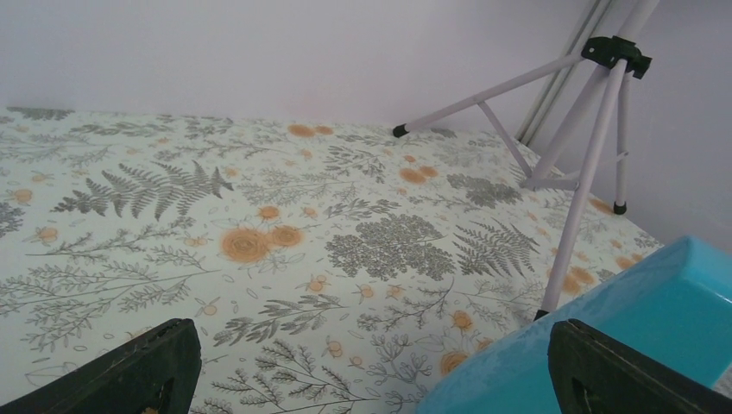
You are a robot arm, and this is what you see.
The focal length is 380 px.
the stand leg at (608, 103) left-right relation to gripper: right
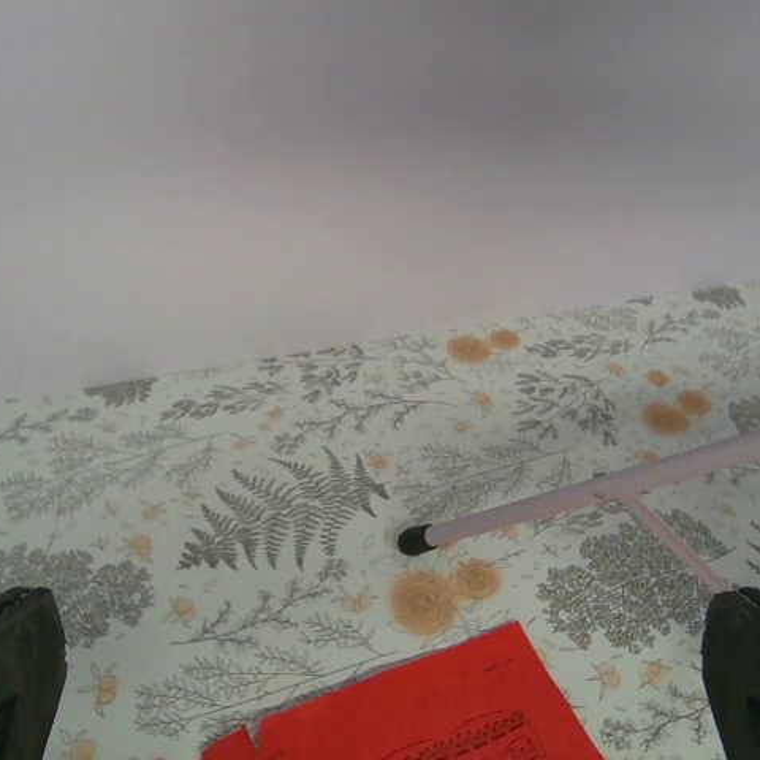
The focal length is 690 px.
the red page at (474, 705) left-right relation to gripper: right
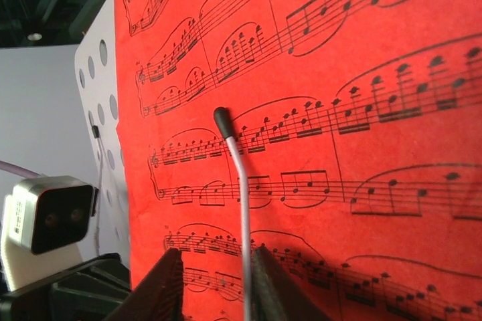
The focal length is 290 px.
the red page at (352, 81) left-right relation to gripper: right
